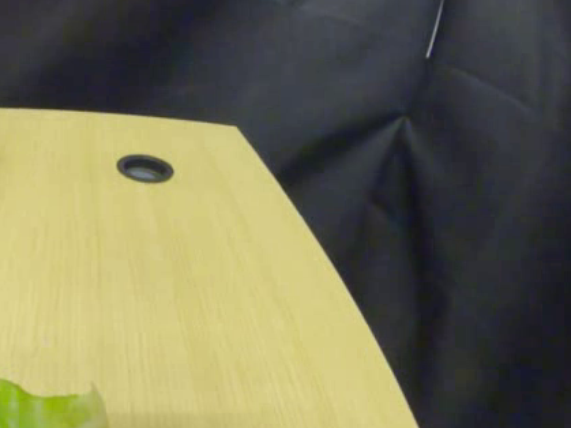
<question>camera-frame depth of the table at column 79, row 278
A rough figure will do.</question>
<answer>I'd estimate 0.27 m.</answer>
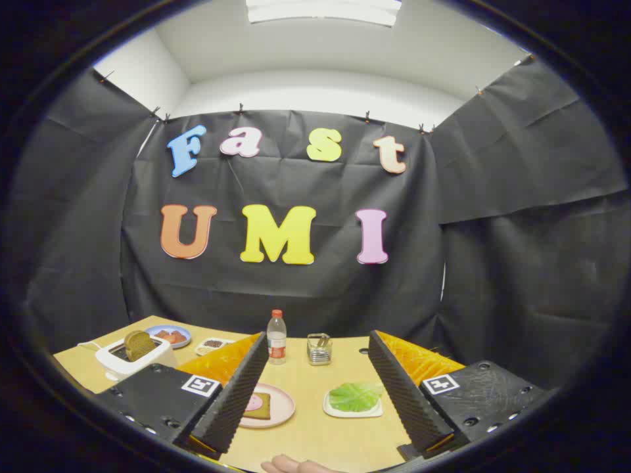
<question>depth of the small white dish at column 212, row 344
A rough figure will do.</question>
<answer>I'd estimate 0.63 m.</answer>
